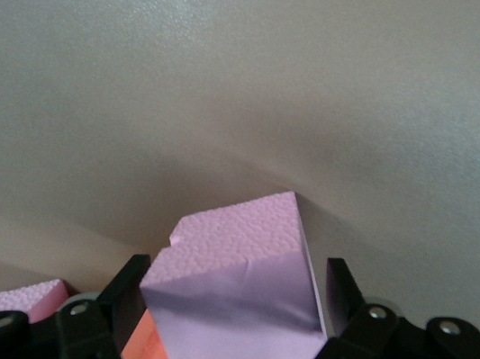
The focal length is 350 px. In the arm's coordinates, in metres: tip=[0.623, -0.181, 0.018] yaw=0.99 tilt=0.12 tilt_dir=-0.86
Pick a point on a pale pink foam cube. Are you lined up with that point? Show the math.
Pale pink foam cube: at (240, 279)
Where the gripper would land: (238, 279)
Error right in the image ≈ 0.005 m
Error up in the image ≈ 0.025 m
Image right, in the arm's axes = (cos(yaw), sin(yaw)) = (cos(0.99), sin(0.99)) = (0.549, 0.836)
Image up, in the arm's axes = (-sin(yaw), cos(yaw)) = (-0.836, 0.549)
Move = error right · image right + error up · image up = 0.005 · (0.549, 0.836) + 0.025 · (-0.836, 0.549) = (-0.018, 0.018) m
New position = tip + move = (0.623, -0.181) + (-0.018, 0.018) = (0.605, -0.163) m
Distance to move = √((-0.018)² + 0.018²) = 0.025 m
Lined up (within 0.02 m)? 0.025 ≥ 0.02, so no
